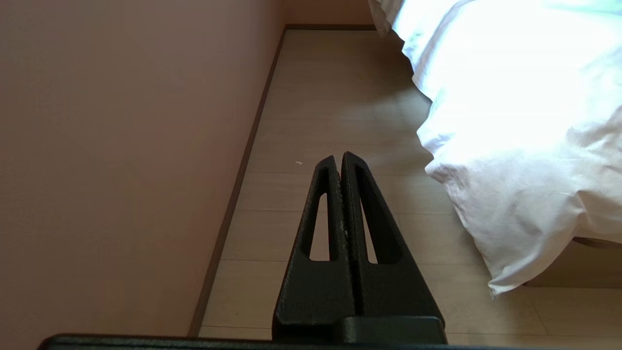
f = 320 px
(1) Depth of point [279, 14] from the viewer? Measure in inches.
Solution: 83.3 inches
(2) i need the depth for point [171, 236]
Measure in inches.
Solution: 26.9 inches
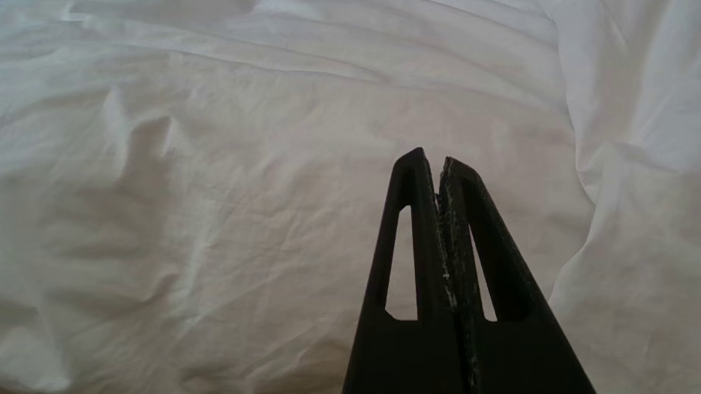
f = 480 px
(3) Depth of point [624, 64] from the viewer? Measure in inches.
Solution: 12.8 inches
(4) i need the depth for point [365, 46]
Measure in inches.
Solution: 16.4 inches
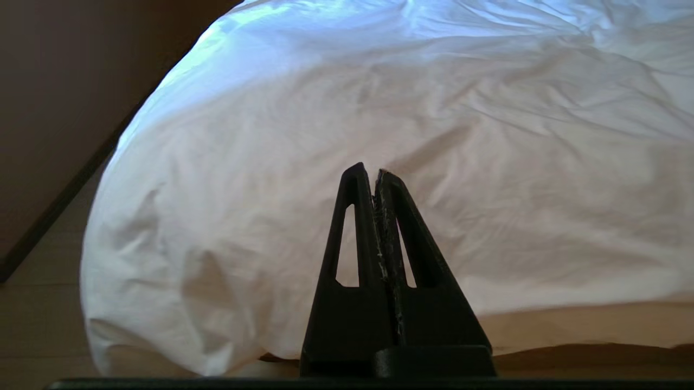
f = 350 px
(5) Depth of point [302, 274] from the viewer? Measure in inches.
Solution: 12.5 inches
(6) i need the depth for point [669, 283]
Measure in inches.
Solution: 11.9 inches
